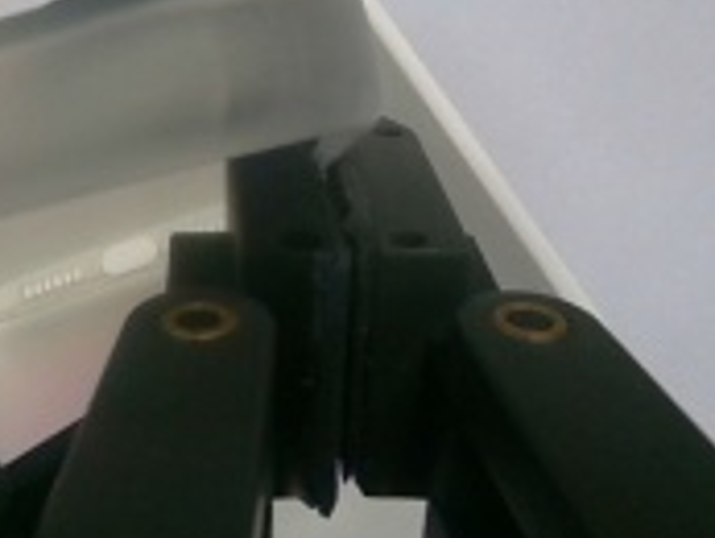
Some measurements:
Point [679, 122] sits two hundred thirty-seven millimetres from the camera.
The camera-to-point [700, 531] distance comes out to sixty-one millimetres.
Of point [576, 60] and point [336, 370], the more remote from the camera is point [576, 60].
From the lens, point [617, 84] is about two hundred thirty-eight millimetres away.
